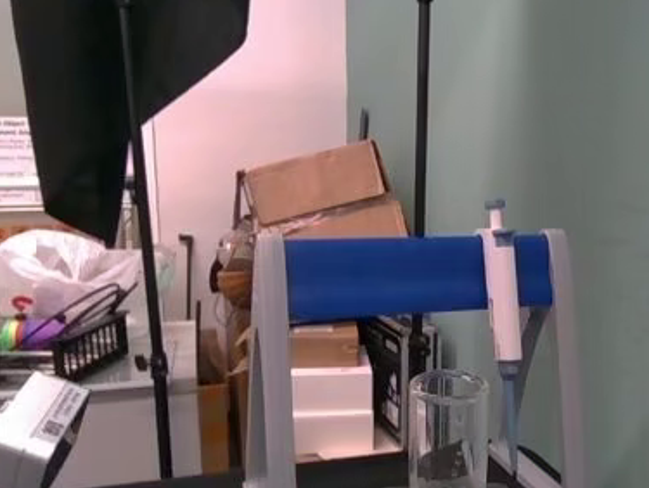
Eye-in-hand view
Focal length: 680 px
In camera coordinates, the spot at pixel column 147, row 279 has a depth of 116.7 cm.
Looking through the camera, the spot at pixel column 310, row 186 is about 185.2 cm away.
The distance between the lens and the spot at pixel column 395, row 166 is 217.0 cm.
The image puts the spot at pixel column 506, row 260 at a depth of 59.9 cm.
Taking depth into account, the spot at pixel column 115, row 109 and the spot at pixel column 147, row 279 are 28.5 cm apart.
Along the camera's viewing axis, the spot at pixel column 642, row 295 is 98.4 cm out.
